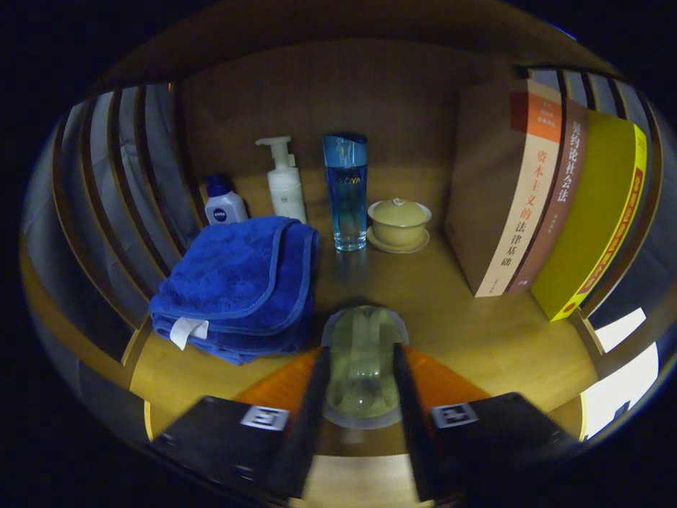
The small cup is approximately 7.8 centimetres in width.
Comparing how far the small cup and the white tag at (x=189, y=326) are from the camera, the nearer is the white tag.
